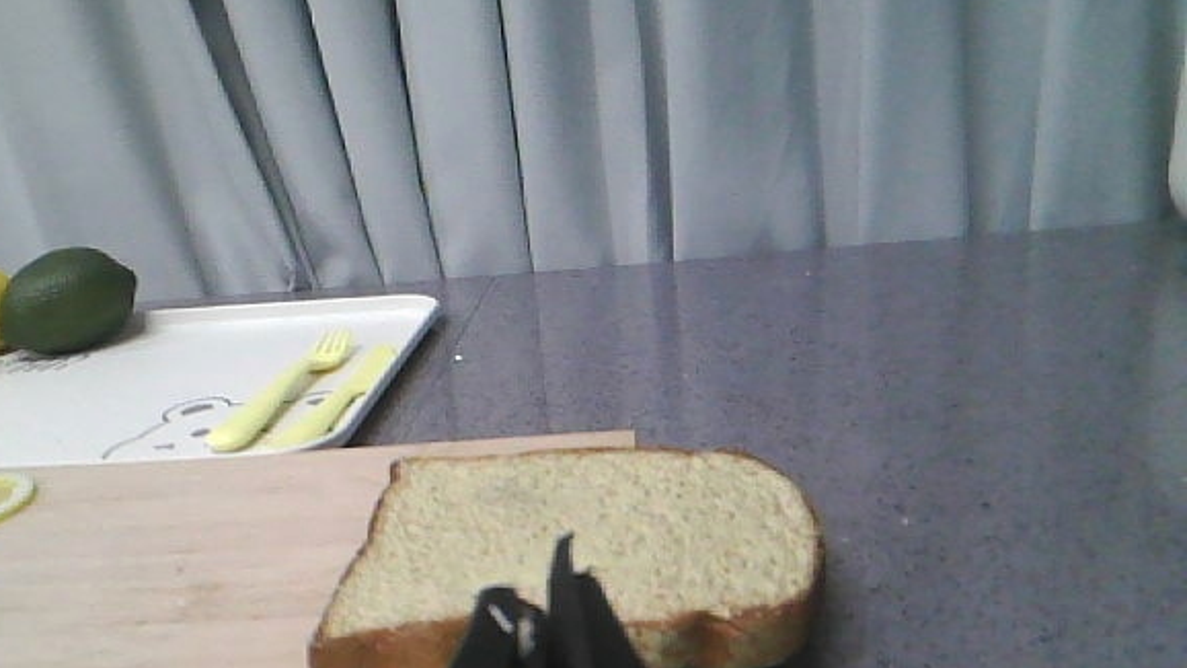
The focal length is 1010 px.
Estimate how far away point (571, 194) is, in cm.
75.7
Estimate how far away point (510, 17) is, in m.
0.713
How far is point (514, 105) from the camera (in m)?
0.742
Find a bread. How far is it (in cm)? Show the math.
Position in the image: (701, 541)
Opposite edges: (342, 581), (822, 551)
Apparent size = sqrt((822 - 342)^2 + (581 - 551)^2) = 481 px
Physical size ≈ 13.9 cm
Depth = focal length * physical size / apparent size = 1010 * 13.9 / 481 = 29.2 cm
